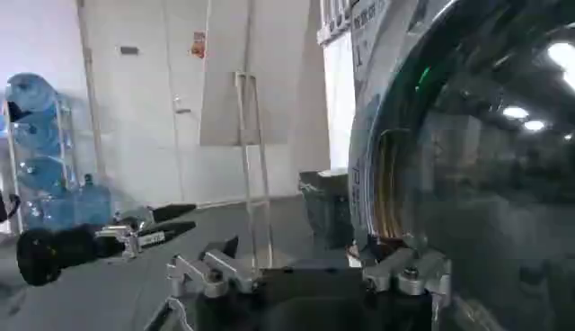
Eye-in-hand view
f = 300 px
Query: Estimate the camera's range to the spot at [394, 288]. Roughly is fine.
Result: About 5 inches.
Query: How far does the spot at [394, 281] lie from the point of view of this shot? Roughly is fine.
Result: About 5 inches.
Query: what depth is the spot at [403, 281] at
Roughly is fine.
Result: About 5 inches.
